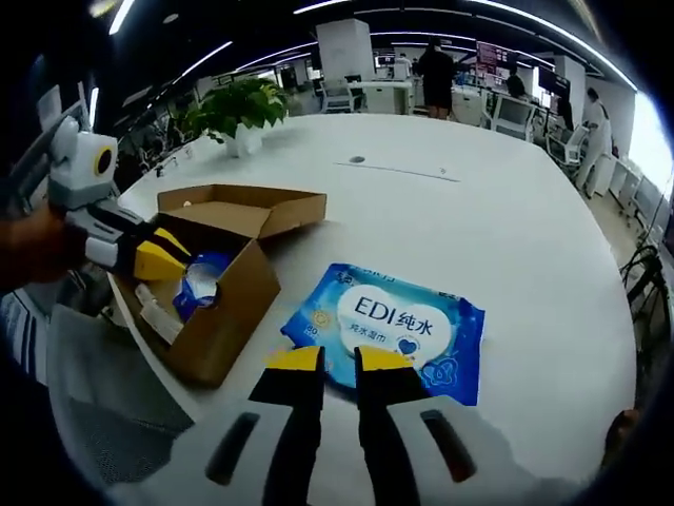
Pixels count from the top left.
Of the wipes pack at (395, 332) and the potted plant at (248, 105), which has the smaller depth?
I'd say the wipes pack.
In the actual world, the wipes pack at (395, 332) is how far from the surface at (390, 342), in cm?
Straight line: 1.0 centimeters.
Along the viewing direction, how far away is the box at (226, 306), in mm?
195 millimeters from the camera.
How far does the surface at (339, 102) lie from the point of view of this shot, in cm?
That's 284.7 centimeters.
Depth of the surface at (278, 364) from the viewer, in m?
0.086 meters or so.
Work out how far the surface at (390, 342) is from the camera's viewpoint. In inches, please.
Maybe 6.9 inches.
